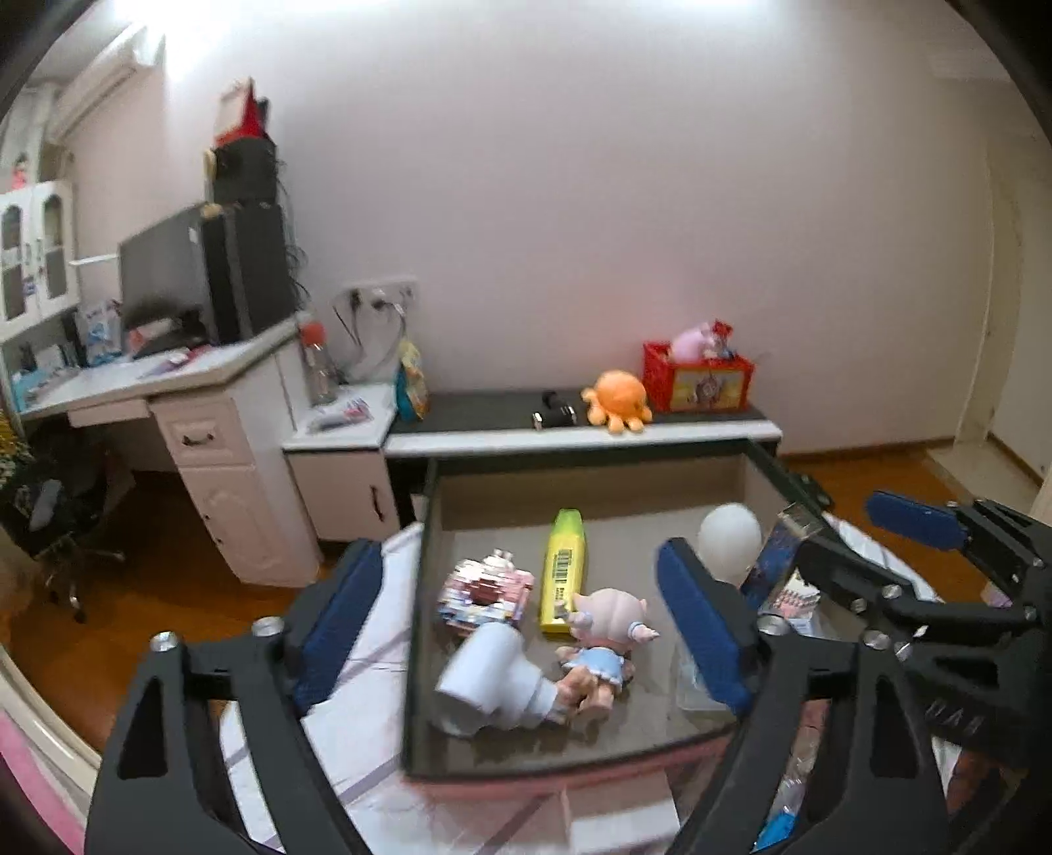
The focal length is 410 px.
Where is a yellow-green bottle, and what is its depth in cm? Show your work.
Pixel: (564, 569)
Opposite edges: (542, 571), (584, 577)
Span in the image = √((584 − 542)² + (577 − 571)²) = 42 px
True span ≈ 2.8 cm
Distance from the camera = focal length × true span ÷ span in the image = 410 × 2.8 ÷ 42 = 27.3 cm
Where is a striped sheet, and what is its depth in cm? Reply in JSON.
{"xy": [369, 724], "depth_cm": 16.8}
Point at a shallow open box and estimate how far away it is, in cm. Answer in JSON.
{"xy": [776, 474], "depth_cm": 27.8}
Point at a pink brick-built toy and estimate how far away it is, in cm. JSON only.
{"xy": [485, 590], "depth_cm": 22.7}
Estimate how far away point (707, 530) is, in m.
0.22
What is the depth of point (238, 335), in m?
0.87
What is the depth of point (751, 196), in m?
1.05
